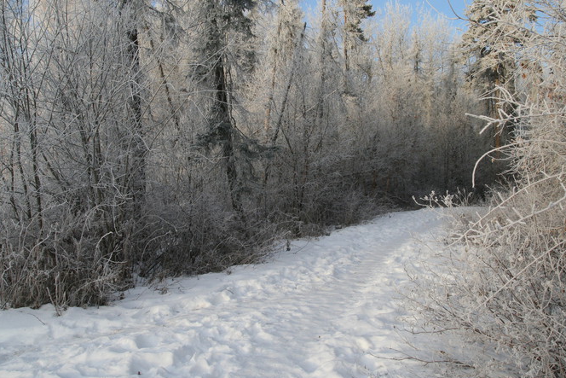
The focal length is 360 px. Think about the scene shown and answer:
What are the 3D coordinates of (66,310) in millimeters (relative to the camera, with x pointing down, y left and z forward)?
(1496, 2667, 4845)

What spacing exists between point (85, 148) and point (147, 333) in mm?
2812

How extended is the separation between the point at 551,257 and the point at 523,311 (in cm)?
47

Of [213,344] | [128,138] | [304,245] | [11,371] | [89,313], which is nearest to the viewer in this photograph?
[11,371]

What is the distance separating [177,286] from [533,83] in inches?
225

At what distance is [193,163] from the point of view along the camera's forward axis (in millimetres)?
7764

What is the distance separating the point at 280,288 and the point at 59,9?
17.2 ft

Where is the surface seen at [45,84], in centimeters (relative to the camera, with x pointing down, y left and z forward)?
(-143, 319, 516)

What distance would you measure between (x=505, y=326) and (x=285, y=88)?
1073 centimetres

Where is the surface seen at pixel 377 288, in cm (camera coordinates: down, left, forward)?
(163, -156, 595)

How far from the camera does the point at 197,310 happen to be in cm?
515

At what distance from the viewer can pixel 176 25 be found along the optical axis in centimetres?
802

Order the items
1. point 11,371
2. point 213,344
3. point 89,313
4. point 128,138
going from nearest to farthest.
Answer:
point 11,371 → point 213,344 → point 89,313 → point 128,138

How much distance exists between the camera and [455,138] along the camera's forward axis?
85.4ft

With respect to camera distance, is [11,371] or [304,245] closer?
[11,371]

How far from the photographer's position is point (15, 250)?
5.06m

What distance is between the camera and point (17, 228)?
16.6 ft

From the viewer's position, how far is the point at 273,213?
10835 mm

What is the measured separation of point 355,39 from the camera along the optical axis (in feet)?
64.7

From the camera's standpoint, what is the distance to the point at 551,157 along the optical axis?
371cm

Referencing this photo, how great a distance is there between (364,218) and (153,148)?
1056cm

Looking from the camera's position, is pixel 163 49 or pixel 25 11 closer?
pixel 25 11

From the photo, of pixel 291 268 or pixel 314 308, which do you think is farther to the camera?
pixel 291 268
